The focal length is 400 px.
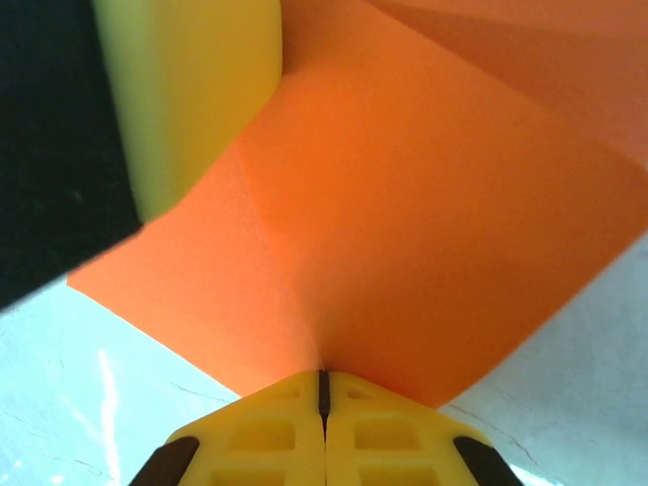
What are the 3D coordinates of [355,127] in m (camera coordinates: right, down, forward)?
(0.006, -0.020, 0.069)

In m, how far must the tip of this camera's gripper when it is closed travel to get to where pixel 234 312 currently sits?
0.03

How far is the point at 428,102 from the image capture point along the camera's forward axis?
64mm

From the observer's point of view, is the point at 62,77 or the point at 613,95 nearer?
the point at 62,77

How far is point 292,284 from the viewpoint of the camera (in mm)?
86

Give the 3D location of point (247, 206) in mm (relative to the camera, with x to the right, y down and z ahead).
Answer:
(-15, -8, 83)

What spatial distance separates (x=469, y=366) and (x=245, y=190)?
0.188 feet

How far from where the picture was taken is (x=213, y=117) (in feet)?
0.16

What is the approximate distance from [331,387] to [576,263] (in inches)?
1.98

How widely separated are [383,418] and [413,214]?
0.04 meters

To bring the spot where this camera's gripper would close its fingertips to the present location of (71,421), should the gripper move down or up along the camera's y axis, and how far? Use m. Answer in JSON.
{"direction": "down", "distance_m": 0.030}

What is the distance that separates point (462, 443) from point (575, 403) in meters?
0.03

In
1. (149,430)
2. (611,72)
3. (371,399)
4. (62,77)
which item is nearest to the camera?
(62,77)

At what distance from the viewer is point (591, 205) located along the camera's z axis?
61mm

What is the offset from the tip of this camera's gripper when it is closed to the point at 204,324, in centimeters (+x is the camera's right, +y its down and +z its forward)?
(-3.1, -1.5, 0.7)

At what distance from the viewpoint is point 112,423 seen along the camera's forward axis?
13.4 cm

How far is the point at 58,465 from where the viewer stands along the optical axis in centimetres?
16.0

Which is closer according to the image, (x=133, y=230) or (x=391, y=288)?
(x=133, y=230)

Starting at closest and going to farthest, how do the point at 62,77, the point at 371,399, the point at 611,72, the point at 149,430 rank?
the point at 62,77 < the point at 611,72 < the point at 371,399 < the point at 149,430

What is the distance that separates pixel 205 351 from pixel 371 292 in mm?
51

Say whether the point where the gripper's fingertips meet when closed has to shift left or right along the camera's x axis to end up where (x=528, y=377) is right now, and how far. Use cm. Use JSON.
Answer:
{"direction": "right", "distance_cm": 3.9}

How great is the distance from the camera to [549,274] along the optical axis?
67mm

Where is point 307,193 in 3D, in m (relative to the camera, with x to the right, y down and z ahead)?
(-0.002, -0.010, 0.077)

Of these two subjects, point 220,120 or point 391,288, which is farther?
point 391,288

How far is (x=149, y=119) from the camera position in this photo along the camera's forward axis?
0.130 ft

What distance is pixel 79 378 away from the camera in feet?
0.43
